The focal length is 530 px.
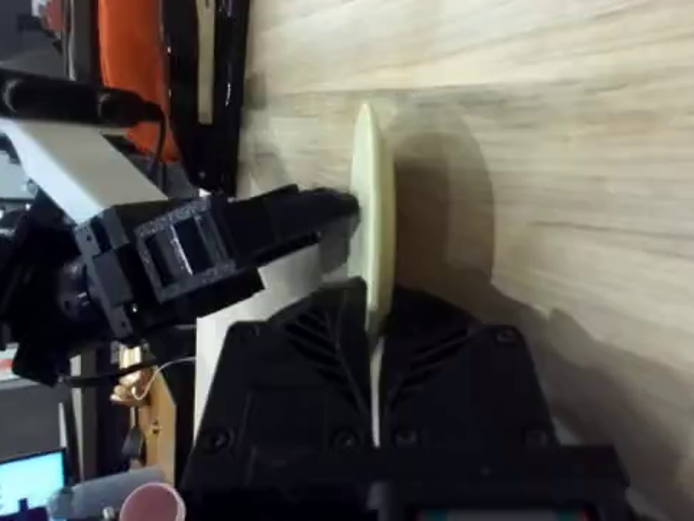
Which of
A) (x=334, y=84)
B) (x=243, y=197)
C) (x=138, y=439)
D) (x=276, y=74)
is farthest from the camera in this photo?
(x=138, y=439)

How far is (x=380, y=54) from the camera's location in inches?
9.87

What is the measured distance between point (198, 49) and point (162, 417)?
2.881 feet

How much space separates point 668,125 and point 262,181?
1.022 ft

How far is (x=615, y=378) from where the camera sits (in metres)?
0.15

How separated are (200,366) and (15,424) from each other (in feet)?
7.89

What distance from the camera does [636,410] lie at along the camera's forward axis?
144mm

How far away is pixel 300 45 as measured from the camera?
0.34 m

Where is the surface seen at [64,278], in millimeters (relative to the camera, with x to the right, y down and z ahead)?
(-163, 10, 314)

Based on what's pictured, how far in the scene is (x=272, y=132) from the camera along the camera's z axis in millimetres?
383

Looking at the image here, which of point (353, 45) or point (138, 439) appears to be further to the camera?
point (138, 439)

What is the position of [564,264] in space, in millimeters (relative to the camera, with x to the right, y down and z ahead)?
(68, 1, 163)

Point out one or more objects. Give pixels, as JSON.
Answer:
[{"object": "plate", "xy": [367, 188]}]

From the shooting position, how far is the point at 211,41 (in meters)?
0.42

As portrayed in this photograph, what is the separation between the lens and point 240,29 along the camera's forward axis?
1.367 feet

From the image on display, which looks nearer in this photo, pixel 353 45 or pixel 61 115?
pixel 353 45

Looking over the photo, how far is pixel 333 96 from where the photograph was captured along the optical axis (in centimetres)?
29.7

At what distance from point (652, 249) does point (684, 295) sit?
1.4 centimetres
